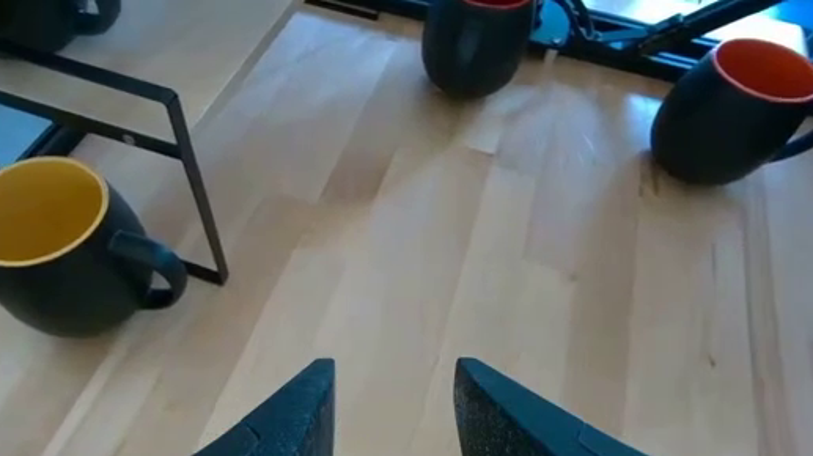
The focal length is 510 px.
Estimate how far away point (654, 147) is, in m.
0.498
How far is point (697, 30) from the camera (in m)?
0.529
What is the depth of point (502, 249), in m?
0.444
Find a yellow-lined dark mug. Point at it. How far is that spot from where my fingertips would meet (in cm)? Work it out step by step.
Where the fingertips would meet: at (392, 377), depth ~ 11.0 cm
Yellow-lined dark mug: at (66, 260), depth ~ 29.8 cm
Forward = object depth - fingertip depth = 29.8 - 11.0 = 18.8 cm
Right of the fingertips ~ -17.4 cm
Down from the fingertips ~ -3.5 cm
Distance = sqrt(forward**2 + right**2 + down**2) = sqrt(18.8**2 + (-17.4)**2 + (-3.5)**2) = 25.9 cm
